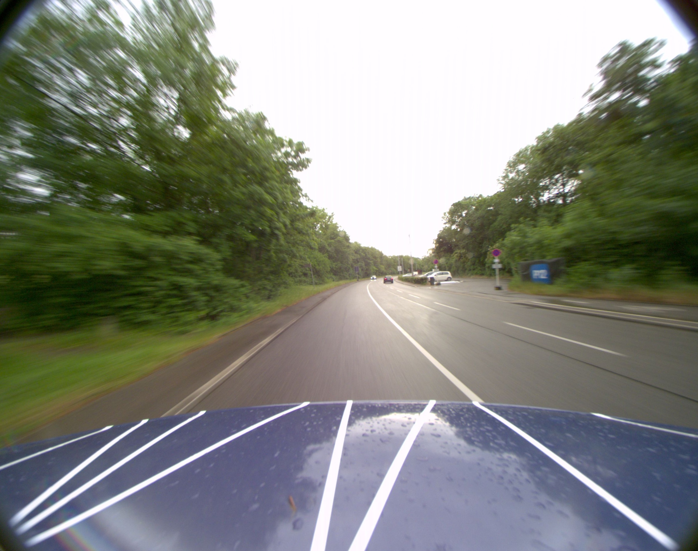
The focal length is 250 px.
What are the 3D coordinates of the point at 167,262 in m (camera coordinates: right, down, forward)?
(-5.56, -0.48, 7.48)

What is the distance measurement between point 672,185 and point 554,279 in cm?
708

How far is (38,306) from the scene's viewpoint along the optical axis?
6.29 m

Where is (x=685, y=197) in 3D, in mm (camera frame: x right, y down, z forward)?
(12097, -2904, 8849)

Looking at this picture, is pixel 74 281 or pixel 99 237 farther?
pixel 74 281

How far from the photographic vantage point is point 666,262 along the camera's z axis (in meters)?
11.3

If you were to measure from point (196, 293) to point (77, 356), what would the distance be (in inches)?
138

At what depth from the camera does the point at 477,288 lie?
2239 centimetres

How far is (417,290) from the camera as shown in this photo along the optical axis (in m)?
26.1

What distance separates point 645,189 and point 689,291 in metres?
4.21

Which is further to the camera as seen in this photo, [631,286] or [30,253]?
[631,286]

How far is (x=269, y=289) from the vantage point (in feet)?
47.0

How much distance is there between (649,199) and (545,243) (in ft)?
23.5

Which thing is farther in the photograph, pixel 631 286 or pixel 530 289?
pixel 530 289

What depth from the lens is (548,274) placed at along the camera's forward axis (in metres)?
15.2

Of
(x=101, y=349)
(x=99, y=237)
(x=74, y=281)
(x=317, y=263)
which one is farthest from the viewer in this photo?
(x=317, y=263)

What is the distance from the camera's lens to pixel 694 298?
312 inches

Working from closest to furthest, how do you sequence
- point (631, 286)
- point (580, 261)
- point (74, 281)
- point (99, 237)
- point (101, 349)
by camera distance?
point (101, 349)
point (99, 237)
point (74, 281)
point (631, 286)
point (580, 261)

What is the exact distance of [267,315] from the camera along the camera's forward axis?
9877mm

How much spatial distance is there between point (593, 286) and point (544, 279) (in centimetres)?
429

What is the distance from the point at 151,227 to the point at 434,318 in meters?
10.1

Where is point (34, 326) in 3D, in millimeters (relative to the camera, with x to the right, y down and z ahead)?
(-8407, 1286, 6516)

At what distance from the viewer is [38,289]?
6271 mm
